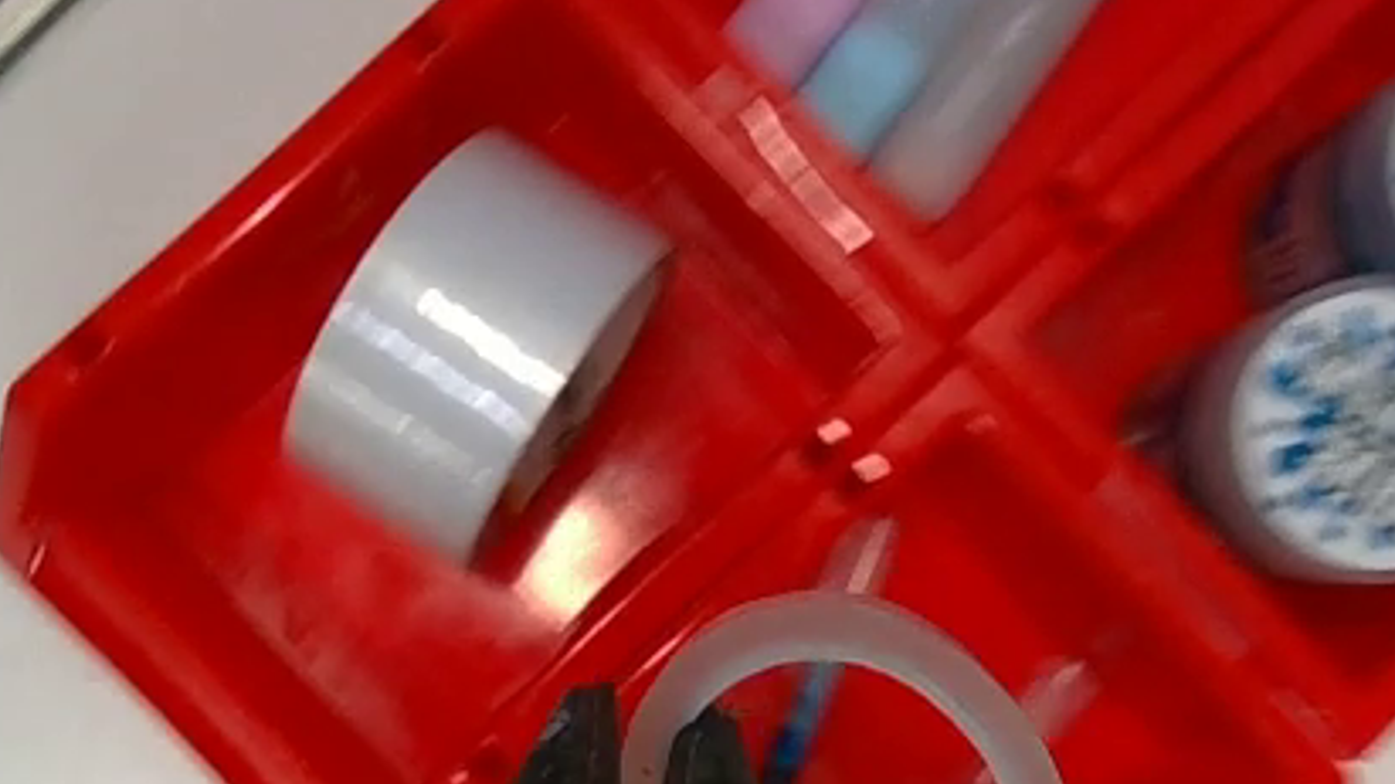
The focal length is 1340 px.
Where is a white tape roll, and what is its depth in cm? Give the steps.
Pixel: (480, 334)
Edge pixels: (369, 505), (575, 181)
Apparent size = √((575 - 369)² + (505 - 181)²) = 384 px
Real size ≈ 7.7 cm
Depth = focal length · real size / apparent size = 1340 · 7.7 / 384 = 26.9 cm
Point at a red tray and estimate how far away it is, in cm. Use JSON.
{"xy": [999, 351], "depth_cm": 26.3}
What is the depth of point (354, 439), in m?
0.260
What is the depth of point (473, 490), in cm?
26.1
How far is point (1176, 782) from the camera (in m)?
0.310
